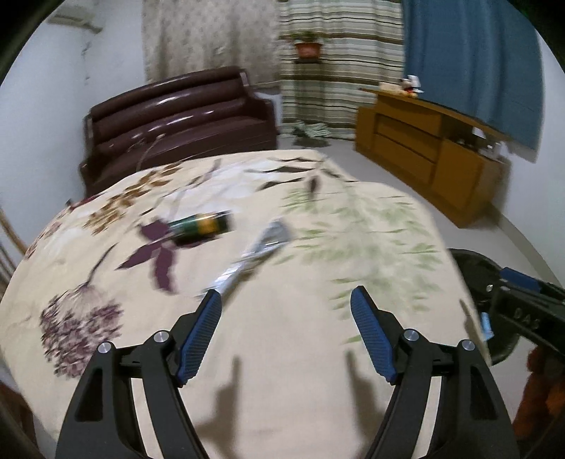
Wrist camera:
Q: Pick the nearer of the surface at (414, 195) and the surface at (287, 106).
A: surface at (414, 195)
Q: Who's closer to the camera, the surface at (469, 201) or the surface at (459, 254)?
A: surface at (459, 254)
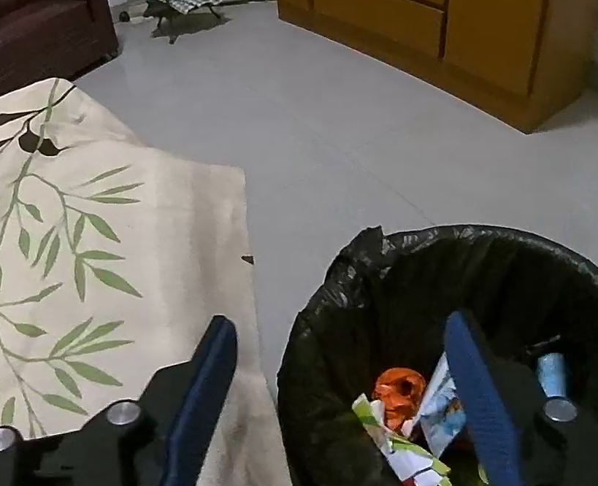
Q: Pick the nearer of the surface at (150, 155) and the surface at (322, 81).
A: surface at (150, 155)
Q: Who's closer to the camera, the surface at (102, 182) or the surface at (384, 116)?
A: surface at (102, 182)
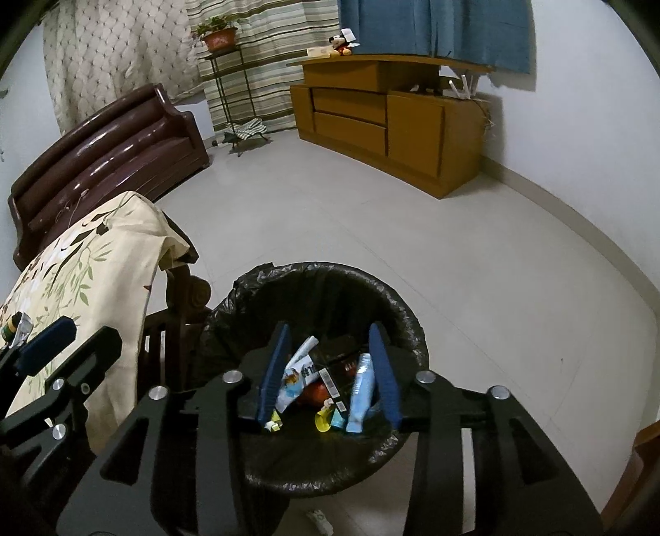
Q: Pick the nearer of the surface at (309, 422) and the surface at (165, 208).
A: surface at (309, 422)
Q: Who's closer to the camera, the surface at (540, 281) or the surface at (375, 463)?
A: surface at (375, 463)
